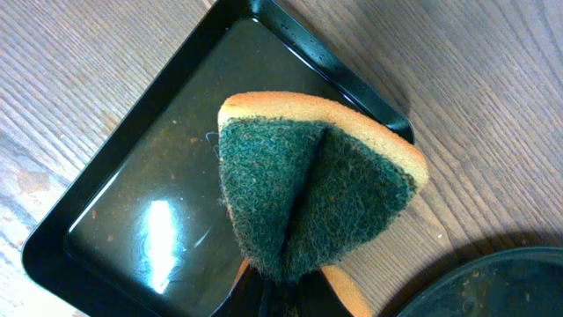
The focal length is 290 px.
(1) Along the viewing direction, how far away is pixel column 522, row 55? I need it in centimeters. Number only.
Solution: 27.2
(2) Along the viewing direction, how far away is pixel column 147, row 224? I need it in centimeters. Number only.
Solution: 25.2
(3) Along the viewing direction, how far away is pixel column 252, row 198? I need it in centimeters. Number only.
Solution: 7.2
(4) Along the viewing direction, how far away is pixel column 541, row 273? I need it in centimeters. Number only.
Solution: 28.8
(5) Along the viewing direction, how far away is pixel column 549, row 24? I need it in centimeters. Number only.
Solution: 27.1
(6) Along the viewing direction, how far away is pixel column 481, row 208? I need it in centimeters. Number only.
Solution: 28.2
